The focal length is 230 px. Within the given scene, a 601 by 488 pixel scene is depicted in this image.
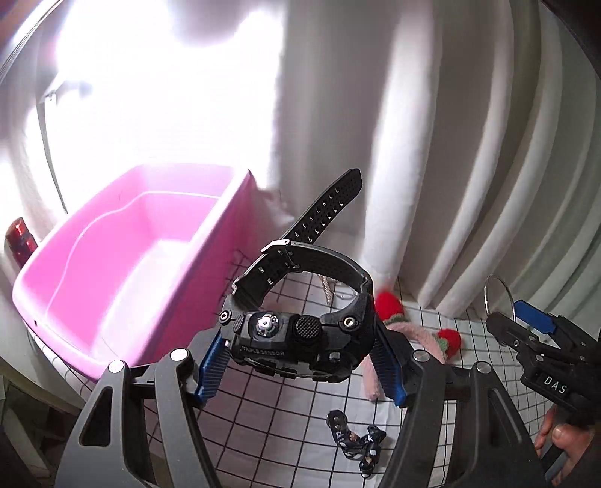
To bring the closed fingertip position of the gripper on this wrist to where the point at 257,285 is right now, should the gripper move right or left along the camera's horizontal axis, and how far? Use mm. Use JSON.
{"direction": "left", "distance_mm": 22}

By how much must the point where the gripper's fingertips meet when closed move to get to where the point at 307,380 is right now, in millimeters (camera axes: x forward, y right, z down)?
(165, 10, 152)

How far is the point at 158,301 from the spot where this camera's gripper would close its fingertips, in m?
0.11

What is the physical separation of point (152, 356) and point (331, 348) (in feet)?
0.45

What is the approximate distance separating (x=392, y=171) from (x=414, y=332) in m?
0.27

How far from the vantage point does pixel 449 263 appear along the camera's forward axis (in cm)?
33.3

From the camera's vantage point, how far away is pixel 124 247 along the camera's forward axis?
34.5 cm

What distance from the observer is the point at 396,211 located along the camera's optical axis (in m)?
0.30

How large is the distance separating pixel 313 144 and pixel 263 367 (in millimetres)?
342

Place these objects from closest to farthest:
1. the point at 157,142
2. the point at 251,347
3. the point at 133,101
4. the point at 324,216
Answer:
the point at 251,347 → the point at 324,216 → the point at 133,101 → the point at 157,142

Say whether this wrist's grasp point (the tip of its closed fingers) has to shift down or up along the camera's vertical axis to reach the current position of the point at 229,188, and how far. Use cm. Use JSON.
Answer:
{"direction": "up", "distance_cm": 11.7}

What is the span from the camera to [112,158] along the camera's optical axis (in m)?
0.38

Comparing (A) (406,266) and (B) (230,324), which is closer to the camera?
(B) (230,324)

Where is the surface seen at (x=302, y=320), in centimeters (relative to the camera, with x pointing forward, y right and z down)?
(8.0, 0.1, 2.5)

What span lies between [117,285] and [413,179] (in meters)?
0.51

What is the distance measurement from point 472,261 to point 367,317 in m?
0.36

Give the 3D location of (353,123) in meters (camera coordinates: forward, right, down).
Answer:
(0.309, 0.081, -0.195)

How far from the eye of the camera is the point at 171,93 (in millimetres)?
291

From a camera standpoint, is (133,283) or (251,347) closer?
(251,347)

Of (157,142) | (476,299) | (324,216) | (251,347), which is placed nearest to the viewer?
(251,347)

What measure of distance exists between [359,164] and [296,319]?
13.36 inches

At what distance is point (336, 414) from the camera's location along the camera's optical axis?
0.841ft

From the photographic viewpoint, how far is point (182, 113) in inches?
13.07

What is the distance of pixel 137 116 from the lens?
0.28 metres

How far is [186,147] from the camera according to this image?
1.255ft

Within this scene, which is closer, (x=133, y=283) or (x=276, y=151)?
(x=276, y=151)

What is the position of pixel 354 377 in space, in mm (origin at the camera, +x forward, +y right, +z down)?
(304, 81, 190)
